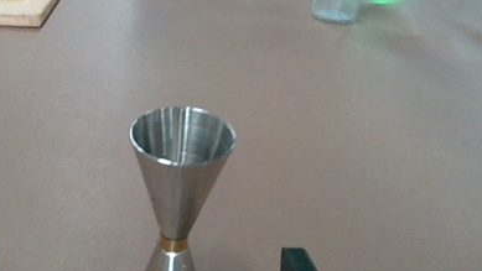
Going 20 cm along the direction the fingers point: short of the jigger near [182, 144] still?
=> no
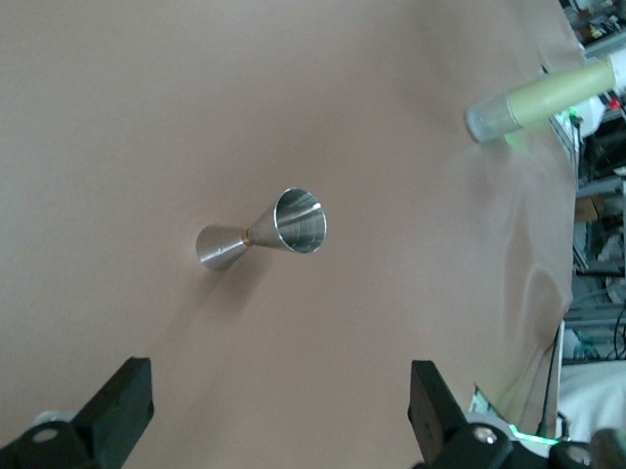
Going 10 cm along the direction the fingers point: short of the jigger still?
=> yes
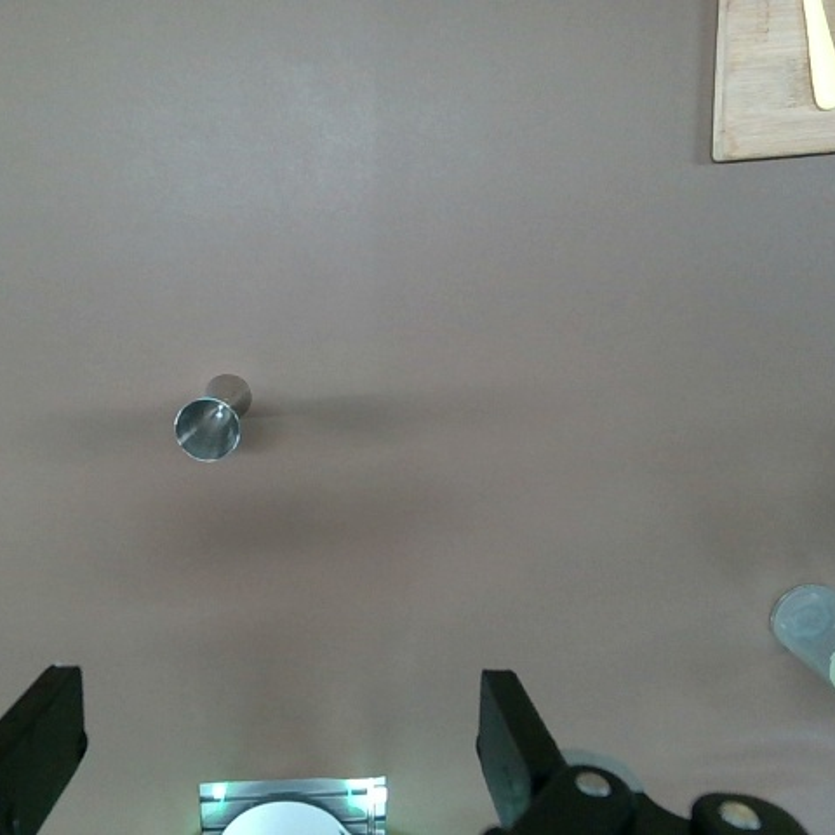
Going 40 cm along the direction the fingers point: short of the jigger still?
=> no
